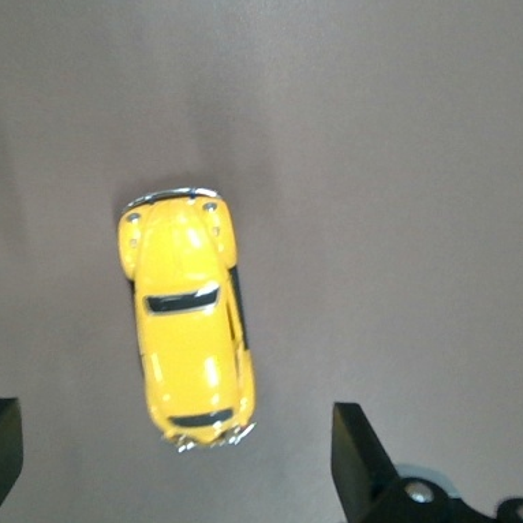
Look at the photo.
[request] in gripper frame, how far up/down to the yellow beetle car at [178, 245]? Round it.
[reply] You'd move 2 inches up.
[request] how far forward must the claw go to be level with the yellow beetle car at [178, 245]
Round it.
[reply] That'd be 2 inches.
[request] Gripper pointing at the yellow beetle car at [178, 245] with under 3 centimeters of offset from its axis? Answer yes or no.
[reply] No.
